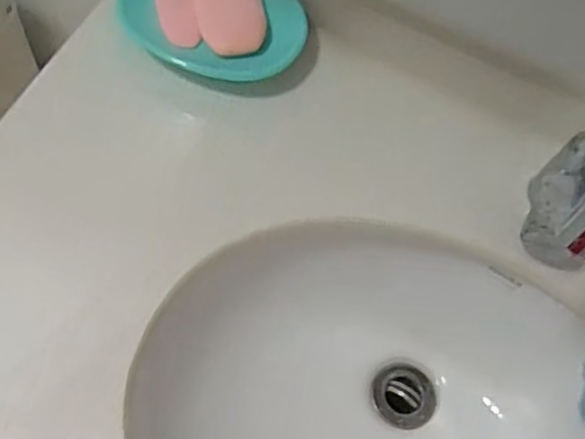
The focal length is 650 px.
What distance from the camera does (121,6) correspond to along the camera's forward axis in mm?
527

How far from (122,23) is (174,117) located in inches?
3.45

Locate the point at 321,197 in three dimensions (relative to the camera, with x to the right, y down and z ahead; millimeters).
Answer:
(23, -17, 539)

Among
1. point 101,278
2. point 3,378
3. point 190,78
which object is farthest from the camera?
point 190,78

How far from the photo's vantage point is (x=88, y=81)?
1.684ft

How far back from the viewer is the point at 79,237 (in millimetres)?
478

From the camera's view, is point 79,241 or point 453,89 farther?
point 453,89

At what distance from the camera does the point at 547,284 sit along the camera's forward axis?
0.517m

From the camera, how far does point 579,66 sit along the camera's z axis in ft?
1.751

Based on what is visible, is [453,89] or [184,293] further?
[453,89]

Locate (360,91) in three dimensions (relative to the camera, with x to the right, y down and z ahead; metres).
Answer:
(0.055, -0.105, 0.552)

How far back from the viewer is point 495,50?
544mm

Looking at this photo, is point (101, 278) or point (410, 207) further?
point (410, 207)

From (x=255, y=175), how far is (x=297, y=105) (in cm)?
7.0

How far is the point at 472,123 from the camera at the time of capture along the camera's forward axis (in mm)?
548

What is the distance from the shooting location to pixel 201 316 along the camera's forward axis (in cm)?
49.3

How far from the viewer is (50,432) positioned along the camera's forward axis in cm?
40.7

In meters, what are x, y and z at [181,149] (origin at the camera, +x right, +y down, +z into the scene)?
(-0.087, -0.055, 0.508)

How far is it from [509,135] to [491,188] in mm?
44

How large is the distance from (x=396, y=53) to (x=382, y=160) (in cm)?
8.6

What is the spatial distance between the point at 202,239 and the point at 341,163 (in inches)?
5.40

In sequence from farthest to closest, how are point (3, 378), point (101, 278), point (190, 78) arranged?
point (190, 78), point (101, 278), point (3, 378)
